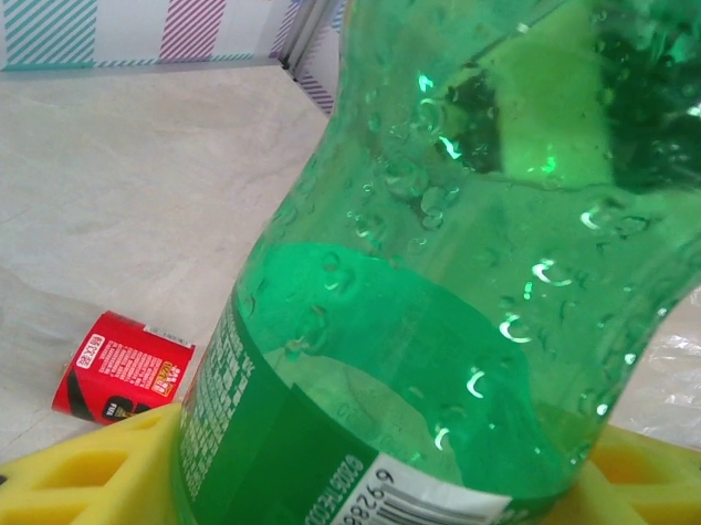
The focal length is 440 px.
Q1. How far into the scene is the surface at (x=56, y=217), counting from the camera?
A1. 36.9 cm

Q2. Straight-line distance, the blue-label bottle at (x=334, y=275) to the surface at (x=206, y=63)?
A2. not in frame

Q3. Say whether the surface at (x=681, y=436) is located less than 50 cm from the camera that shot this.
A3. yes

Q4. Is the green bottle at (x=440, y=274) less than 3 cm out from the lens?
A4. no

